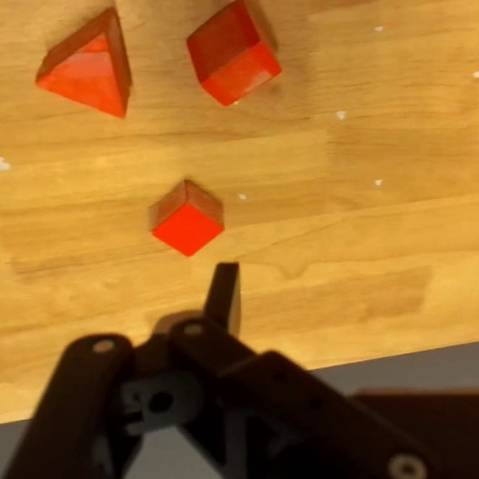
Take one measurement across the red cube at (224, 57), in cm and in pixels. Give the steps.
Actual size ≈ 4.0 cm
Edge pixels: (197, 75), (261, 34)
Size in pixels = sqrt((261 - 197)^2 + (75 - 34)^2) = 76 px
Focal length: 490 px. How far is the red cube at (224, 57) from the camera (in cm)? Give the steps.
Distance = focal length * actual size / size in pixels = 490 * 4.0 / 76 = 25.8 cm
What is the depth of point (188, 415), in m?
0.115
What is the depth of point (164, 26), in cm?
27.9
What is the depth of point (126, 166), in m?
0.334
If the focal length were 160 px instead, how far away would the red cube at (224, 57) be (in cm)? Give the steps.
Distance = focal length * actual size / size in pixels = 160 * 4.0 / 76 = 8.4 cm
